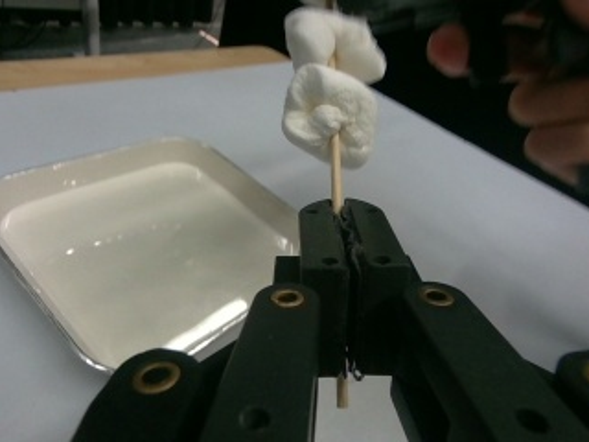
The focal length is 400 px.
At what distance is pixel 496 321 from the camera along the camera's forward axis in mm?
267

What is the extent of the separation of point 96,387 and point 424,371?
0.158 m

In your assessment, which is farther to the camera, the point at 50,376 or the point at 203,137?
the point at 203,137

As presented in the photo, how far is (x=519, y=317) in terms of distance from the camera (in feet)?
0.903

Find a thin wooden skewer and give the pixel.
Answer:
(334, 174)

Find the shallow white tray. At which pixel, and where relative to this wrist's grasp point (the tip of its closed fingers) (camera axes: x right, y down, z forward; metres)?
[131,240], offset (-0.107, 0.004, 0.123)

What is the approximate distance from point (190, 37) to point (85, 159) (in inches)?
88.18

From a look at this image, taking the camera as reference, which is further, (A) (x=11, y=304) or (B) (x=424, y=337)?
(A) (x=11, y=304)

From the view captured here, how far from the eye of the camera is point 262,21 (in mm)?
1169

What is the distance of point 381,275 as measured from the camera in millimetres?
77

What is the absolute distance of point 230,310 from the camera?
0.216m

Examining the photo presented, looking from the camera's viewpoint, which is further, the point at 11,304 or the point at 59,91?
the point at 59,91

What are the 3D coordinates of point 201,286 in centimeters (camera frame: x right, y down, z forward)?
(-5.2, 3.6, 22.3)

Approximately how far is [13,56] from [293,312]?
1.996 metres

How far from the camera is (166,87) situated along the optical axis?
396 millimetres

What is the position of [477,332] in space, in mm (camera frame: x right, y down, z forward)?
(29, 18, 63)

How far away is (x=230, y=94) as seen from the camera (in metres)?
0.422

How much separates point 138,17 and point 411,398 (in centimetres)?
243.5

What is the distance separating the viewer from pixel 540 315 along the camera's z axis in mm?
283
